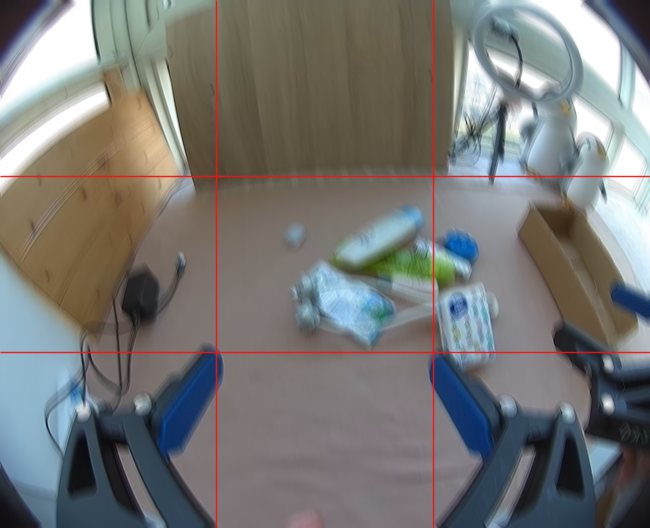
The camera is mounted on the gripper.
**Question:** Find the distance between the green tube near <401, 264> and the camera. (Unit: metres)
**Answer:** 0.325

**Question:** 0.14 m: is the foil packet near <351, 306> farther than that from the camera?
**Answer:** Yep

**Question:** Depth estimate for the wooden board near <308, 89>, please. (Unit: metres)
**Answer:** 0.391

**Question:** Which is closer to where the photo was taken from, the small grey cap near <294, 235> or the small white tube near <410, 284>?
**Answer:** small white tube

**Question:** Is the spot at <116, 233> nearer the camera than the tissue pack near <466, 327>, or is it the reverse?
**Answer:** tissue pack near <466, 327>

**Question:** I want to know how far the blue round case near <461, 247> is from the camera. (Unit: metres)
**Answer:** 0.332

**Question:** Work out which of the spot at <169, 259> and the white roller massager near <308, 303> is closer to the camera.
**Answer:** white roller massager near <308, 303>

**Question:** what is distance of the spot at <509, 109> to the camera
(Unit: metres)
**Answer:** 0.389

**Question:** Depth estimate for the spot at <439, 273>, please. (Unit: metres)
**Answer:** 0.299

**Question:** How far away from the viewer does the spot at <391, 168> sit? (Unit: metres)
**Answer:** 0.510

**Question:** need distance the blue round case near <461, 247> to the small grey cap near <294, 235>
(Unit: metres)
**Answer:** 0.254

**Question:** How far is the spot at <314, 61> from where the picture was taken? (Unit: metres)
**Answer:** 0.350

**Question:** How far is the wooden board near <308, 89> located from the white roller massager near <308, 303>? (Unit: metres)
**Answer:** 0.413

